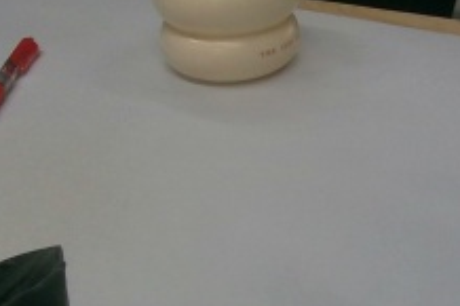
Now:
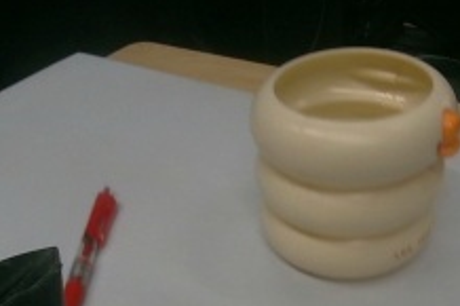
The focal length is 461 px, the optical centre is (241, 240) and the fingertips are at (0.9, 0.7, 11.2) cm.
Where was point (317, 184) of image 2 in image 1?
out of view
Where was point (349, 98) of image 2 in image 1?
out of view
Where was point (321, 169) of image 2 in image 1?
out of view
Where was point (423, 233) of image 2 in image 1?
[287, 38]
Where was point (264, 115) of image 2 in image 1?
out of view
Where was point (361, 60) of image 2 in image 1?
out of view
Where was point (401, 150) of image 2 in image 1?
out of view
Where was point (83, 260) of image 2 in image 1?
[5, 74]
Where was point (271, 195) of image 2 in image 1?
[162, 2]
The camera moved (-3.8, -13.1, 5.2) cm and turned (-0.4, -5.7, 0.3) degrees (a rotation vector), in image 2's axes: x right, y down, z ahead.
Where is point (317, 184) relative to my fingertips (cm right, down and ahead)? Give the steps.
Match in image 1: out of view, so can't triangulate
Depth ≈ 22.0 cm
Right of the camera = (x - centre x) · depth / focal length = (317 - 241) · 22.0 / 461 = 3.6 cm
Down from the camera = (y - centre y) · depth / focal length = (184 - 240) · 22.0 / 461 = -2.7 cm
Offset = (right, down, depth) - fingertips = (3.6, -2.7, 22.0) - (0.9, 0.7, 11.2) = (2.7, -3.4, 10.8) cm
Between the fingers? no
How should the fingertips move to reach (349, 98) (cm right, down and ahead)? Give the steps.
Match in image 1: out of view, so can't triangulate
Depth ≈ 26.4 cm
Right of the camera = (x - centre x) · depth / focal length = (349 - 241) · 26.4 / 461 = 6.2 cm
Down from the camera = (y - centre y) · depth / focal length = (98 - 240) · 26.4 / 461 = -8.1 cm
Offset = (right, down, depth) - fingertips = (6.2, -8.1, 26.4) - (0.9, 0.7, 11.2) = (5.3, -8.8, 15.2) cm
Between the fingers? no
